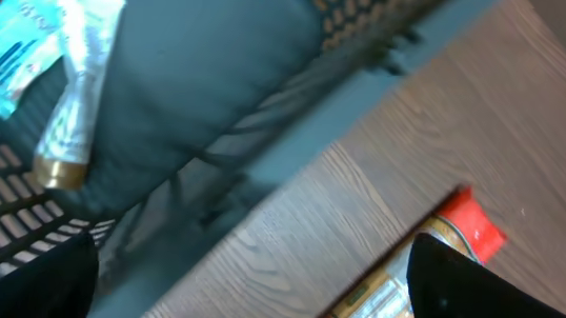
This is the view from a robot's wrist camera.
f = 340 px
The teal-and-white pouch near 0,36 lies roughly thirty-three centimetres from the fingertips.
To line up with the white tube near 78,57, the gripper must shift left.
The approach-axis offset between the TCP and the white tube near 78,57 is twenty-five centimetres.
